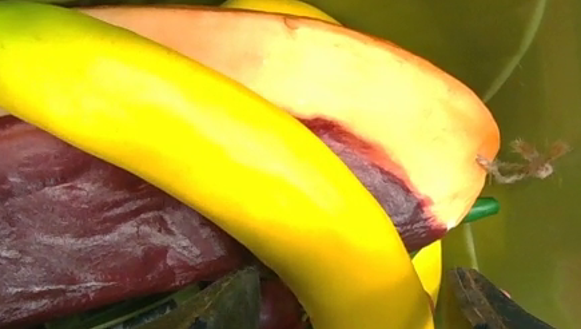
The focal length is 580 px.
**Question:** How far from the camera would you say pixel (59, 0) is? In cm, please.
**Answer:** 16.1 cm, roughly.

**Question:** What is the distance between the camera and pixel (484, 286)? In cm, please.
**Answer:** I'd say 11.9 cm.

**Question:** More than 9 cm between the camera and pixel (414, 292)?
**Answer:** yes

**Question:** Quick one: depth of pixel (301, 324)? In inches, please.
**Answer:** Roughly 7.4 in.

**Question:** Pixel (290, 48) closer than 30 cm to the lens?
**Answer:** yes

